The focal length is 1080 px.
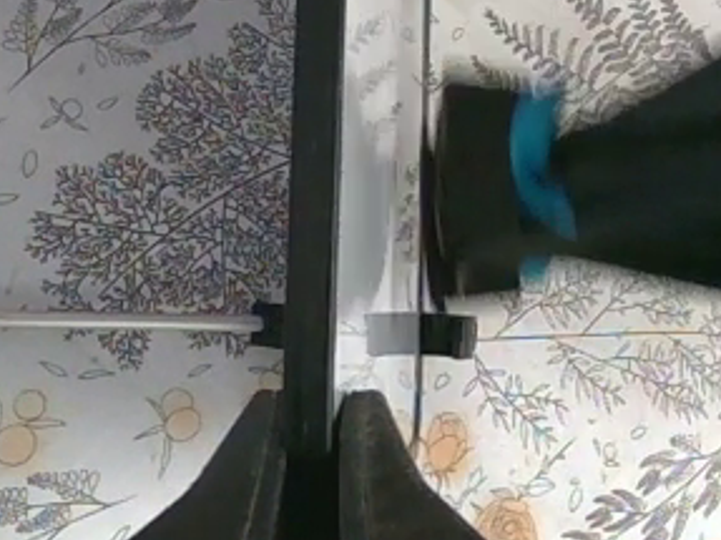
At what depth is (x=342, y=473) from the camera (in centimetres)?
11.3

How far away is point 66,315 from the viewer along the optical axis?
288mm

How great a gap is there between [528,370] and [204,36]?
0.516 feet

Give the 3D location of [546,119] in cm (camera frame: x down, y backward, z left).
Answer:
(-3.0, -21.7, -3.7)

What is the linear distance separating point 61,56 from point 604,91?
0.208 meters

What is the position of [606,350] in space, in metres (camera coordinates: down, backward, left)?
(0.029, -0.397, -0.089)

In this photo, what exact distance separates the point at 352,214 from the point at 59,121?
0.181 m

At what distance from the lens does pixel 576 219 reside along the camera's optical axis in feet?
0.762

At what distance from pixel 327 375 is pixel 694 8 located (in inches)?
14.56

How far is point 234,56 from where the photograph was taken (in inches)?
12.86

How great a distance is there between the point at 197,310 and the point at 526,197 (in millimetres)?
129

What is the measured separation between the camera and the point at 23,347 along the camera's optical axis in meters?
0.283

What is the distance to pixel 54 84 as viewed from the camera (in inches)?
11.63

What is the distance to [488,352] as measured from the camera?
0.366m

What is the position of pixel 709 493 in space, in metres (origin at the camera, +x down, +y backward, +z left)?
(0.086, -0.417, -0.134)

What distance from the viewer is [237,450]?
11.8 cm

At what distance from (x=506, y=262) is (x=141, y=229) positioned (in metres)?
0.125

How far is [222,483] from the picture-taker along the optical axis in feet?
0.350
